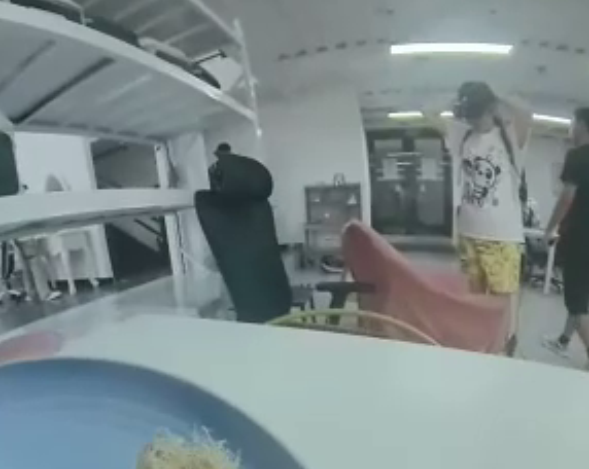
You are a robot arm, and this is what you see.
The spot at pixel (390, 299) and the spot at pixel (104, 184) differ in depth, and the closer of them is the spot at pixel (390, 299).
The spot at pixel (153, 387) and the spot at pixel (406, 167) differ in depth, and the closer of them is the spot at pixel (153, 387).
The spot at pixel (64, 114) and the spot at pixel (79, 344) differ in depth, and the closer of them is the spot at pixel (79, 344).
From the viewpoint of this photo, the spot at pixel (359, 192) is 5.10 metres away.
Measured in 3D, the distance from the spot at pixel (390, 299) to the spot at pixel (359, 192) is 3.89 metres.
Measured in 3D, the distance from the spot at pixel (64, 114) to the spot at pixel (406, 167) is 4.91 metres.
